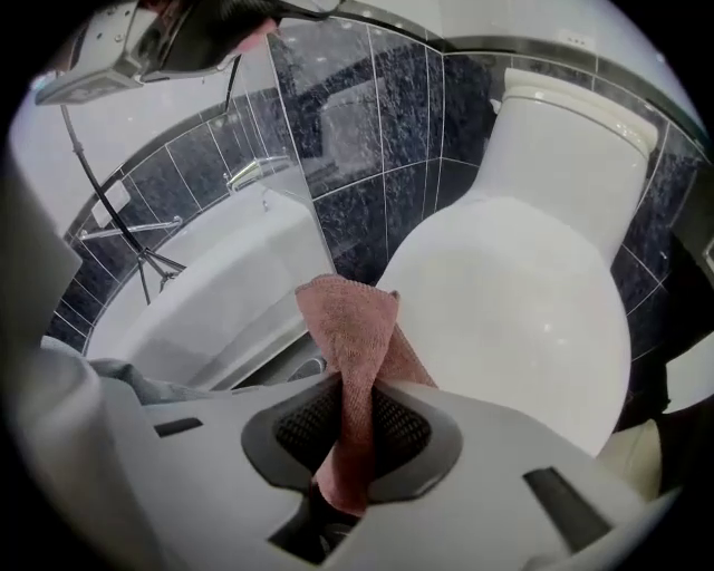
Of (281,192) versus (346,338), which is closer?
(346,338)

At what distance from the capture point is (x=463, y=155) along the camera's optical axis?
460mm

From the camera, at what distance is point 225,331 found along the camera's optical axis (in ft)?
1.30

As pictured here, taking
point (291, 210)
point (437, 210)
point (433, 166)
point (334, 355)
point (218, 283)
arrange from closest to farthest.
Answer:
point (334, 355), point (218, 283), point (291, 210), point (433, 166), point (437, 210)

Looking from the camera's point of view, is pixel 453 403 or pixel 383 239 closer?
pixel 453 403

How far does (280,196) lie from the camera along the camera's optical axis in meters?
0.50

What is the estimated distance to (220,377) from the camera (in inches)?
17.83

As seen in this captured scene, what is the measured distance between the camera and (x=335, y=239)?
0.45 metres

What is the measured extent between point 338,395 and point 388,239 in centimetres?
59.2

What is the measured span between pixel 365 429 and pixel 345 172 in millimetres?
453

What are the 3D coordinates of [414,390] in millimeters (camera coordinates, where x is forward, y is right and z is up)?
(79, 29, -53)

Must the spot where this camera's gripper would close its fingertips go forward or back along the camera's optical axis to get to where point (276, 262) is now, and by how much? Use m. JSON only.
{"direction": "forward", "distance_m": 0.292}

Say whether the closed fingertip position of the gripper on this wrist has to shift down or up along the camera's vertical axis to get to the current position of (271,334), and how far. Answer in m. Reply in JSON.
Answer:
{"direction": "down", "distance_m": 0.096}

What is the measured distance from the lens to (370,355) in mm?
99

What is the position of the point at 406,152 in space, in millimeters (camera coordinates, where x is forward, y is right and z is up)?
(421, 145, 421)

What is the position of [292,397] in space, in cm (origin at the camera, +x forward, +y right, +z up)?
(6.8, -3.1, -5.0)

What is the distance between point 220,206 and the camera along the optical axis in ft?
2.18

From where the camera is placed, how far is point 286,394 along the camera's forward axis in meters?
0.07

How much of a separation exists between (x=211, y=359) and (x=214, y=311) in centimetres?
19.5

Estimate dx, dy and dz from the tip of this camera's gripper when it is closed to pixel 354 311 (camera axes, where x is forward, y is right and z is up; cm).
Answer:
(0.6, 0.4, 3.8)

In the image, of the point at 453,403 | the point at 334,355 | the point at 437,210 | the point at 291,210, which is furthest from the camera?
the point at 437,210

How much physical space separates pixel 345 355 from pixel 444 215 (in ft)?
0.80

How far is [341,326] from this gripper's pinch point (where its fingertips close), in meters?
0.03

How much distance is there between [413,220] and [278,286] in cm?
56.6

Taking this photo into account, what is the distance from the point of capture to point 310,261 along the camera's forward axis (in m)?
0.46

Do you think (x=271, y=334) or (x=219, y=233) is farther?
(x=219, y=233)

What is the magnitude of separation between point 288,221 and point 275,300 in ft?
0.74
